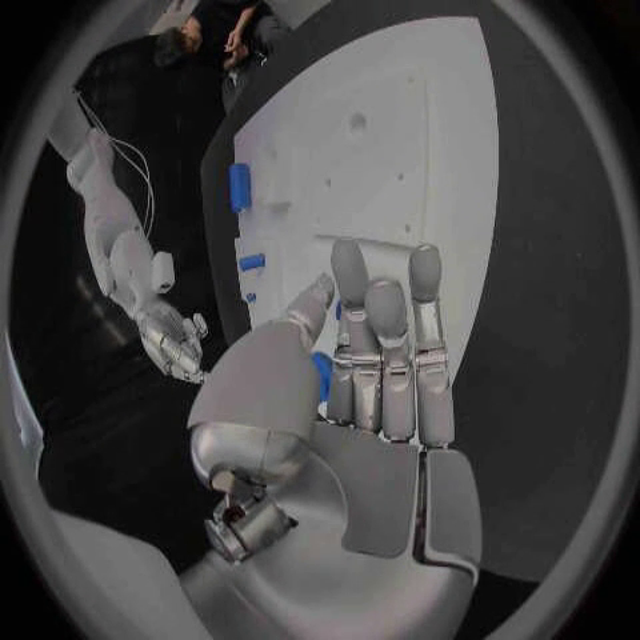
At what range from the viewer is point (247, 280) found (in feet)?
1.033

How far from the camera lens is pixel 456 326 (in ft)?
0.390

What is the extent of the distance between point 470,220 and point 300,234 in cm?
17.1

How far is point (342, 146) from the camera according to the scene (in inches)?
5.30

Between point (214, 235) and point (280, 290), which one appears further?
point (214, 235)

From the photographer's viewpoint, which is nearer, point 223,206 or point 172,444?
point 223,206

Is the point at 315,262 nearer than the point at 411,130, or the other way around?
the point at 411,130

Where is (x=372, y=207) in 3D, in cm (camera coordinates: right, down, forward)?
(3.9, -7.5, 13.4)

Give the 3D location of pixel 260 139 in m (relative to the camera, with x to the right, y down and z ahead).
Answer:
(-0.094, -0.217, 0.208)

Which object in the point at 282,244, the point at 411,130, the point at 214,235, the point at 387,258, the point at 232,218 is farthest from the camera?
the point at 214,235

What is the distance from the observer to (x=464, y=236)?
0.099 meters

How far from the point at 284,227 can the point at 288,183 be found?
4.7 cm

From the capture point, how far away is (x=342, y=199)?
15.1cm

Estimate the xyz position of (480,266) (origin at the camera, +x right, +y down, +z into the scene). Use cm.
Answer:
(10.9, -3.1, 9.7)

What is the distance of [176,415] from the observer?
0.746 metres

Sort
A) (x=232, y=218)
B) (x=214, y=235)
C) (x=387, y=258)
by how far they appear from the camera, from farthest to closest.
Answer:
(x=214, y=235), (x=232, y=218), (x=387, y=258)

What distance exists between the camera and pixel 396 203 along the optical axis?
12.1 cm

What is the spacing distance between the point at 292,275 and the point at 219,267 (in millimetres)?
383

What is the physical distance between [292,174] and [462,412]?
10.69 inches

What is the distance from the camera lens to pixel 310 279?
8.32 inches

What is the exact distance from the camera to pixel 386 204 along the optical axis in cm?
12.6

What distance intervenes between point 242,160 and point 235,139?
56 millimetres

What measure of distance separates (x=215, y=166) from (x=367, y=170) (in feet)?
1.521
